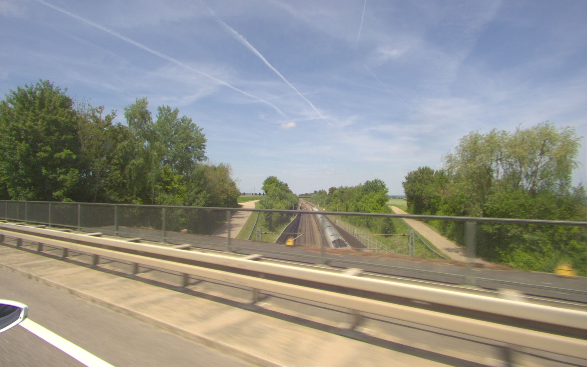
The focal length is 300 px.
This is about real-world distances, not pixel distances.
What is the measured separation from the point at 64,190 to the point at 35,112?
16.3ft

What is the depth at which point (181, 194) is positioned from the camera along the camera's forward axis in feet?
131

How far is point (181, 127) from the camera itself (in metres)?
45.5

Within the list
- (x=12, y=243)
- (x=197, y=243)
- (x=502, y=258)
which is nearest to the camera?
(x=197, y=243)

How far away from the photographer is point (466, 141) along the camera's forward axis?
28817 mm

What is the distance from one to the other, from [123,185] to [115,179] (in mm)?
2159

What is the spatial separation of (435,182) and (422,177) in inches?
106

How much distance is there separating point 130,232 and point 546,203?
29.0 m

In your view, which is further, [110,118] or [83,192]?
[110,118]

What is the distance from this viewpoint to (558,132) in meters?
26.3

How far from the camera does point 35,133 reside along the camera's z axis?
17.8 metres

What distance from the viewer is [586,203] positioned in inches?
898

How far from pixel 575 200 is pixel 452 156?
32.4 ft

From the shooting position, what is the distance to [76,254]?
6.81 m

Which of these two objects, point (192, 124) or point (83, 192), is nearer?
point (83, 192)

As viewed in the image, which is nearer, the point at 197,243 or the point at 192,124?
the point at 197,243

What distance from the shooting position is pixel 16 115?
18545 mm

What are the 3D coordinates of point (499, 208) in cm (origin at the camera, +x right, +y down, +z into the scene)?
(1863, 168, 2715)

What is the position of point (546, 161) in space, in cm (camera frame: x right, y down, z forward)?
(2276, -240, 2707)

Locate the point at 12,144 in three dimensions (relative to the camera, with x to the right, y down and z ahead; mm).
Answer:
(-16782, -2538, 17909)

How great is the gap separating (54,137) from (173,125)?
23.6m

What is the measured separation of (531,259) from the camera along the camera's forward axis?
24.7 meters

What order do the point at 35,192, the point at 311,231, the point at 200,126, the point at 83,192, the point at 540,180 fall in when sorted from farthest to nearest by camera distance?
the point at 200,126, the point at 540,180, the point at 83,192, the point at 35,192, the point at 311,231
